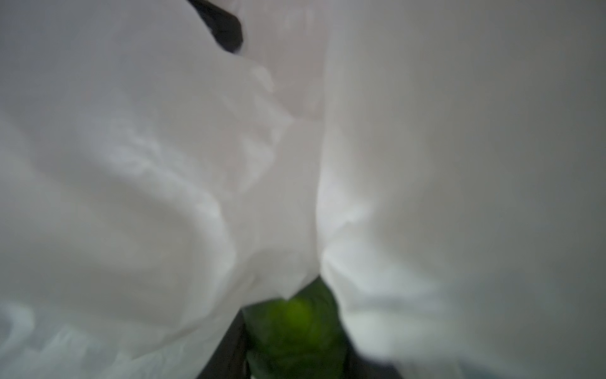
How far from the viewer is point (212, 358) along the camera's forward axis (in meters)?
0.063

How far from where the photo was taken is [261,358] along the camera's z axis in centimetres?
6.8

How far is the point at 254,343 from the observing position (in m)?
0.070

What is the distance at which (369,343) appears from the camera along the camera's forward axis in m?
0.068

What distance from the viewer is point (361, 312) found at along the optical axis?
0.264ft

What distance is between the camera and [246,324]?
7.5 centimetres

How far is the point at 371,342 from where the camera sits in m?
0.068

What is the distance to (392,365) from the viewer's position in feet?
0.205
